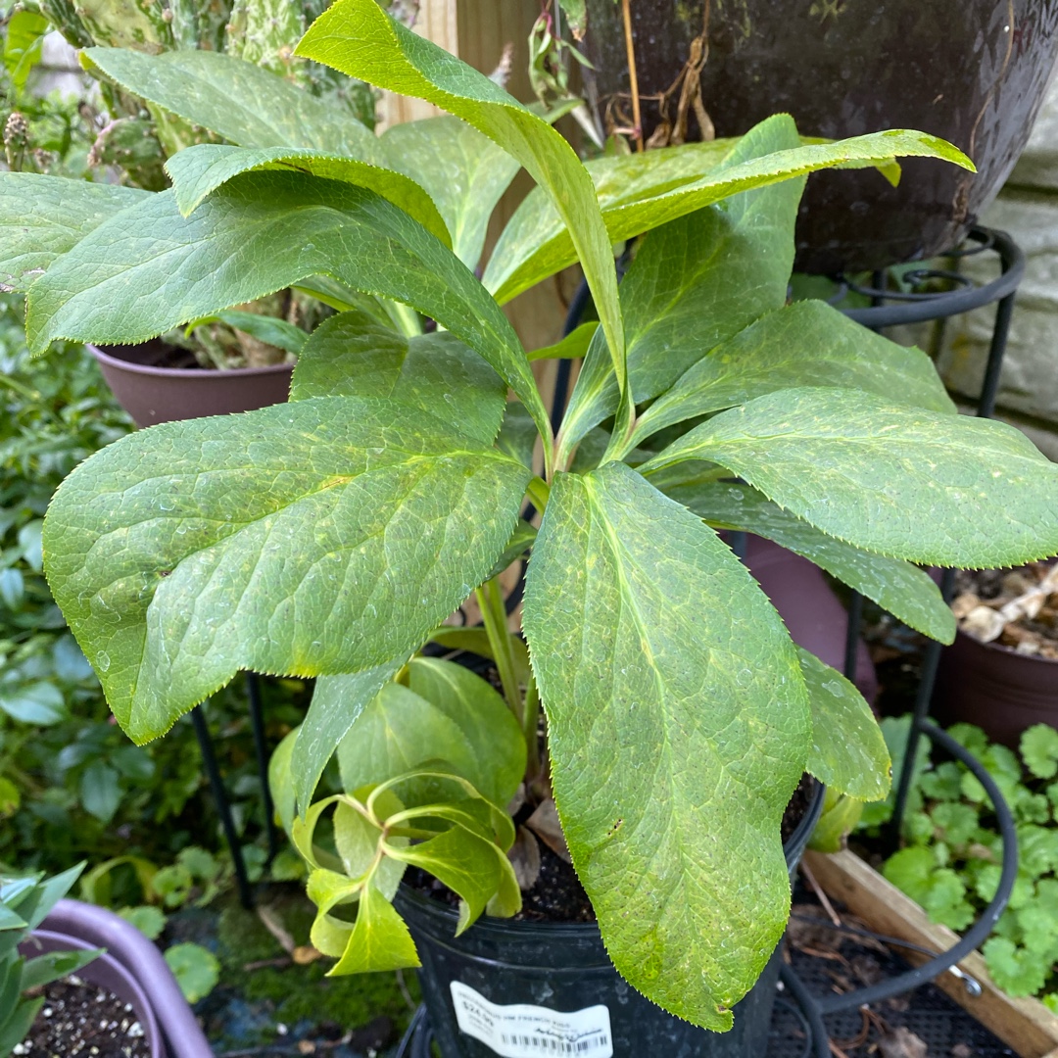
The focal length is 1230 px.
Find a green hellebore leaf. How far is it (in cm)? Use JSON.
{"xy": [668, 735], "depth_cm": 40.9}
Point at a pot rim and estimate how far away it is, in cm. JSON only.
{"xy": [593, 928], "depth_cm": 49.4}
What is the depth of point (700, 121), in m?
0.573
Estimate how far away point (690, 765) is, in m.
0.406
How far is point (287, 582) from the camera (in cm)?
39.3
